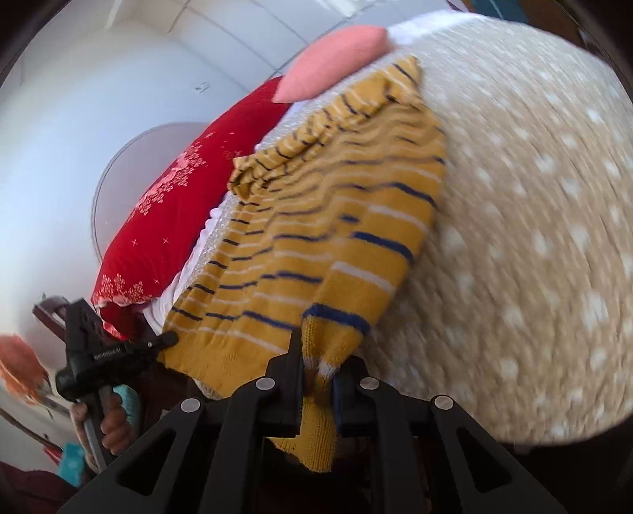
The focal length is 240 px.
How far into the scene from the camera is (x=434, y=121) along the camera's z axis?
0.566 ft

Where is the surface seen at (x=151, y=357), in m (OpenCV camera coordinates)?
(-0.198, 0.105, 0.239)

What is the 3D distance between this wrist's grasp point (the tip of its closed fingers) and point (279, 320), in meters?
0.06

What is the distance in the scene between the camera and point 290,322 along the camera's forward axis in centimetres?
17.5

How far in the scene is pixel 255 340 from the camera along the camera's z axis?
0.19 meters

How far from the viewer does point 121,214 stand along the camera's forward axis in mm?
1132

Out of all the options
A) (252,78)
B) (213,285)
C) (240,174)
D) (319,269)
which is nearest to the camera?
(319,269)

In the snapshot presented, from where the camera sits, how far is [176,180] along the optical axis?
60.3 centimetres

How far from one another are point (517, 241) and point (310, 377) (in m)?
0.12

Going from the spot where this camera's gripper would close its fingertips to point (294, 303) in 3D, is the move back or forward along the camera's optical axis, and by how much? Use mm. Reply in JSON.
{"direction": "forward", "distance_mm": 51}

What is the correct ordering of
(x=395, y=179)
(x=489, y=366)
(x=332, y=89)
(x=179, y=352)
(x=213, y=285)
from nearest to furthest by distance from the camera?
1. (x=489, y=366)
2. (x=395, y=179)
3. (x=179, y=352)
4. (x=213, y=285)
5. (x=332, y=89)

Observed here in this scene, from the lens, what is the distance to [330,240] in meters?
0.18

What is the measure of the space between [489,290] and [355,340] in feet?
0.24

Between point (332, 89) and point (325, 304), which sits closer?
point (325, 304)

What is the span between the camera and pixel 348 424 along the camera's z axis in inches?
2.57

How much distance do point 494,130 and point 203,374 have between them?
334 millimetres

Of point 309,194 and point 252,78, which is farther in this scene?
point 252,78

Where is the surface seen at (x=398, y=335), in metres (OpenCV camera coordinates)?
(0.051, 0.037, 0.133)

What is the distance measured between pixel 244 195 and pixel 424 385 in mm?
406

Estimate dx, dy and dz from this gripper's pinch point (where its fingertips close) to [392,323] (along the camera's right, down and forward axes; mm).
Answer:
(47, -5, 9)

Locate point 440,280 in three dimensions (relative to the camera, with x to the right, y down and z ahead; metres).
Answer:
(0.071, 0.005, 0.122)

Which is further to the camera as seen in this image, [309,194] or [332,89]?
[332,89]

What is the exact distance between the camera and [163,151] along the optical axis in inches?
53.32

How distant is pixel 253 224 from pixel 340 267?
0.25m

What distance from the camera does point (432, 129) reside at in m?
0.17

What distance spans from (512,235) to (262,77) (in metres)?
2.63

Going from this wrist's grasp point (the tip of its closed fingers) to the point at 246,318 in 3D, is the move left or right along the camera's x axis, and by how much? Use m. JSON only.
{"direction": "left", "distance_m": 0.061}
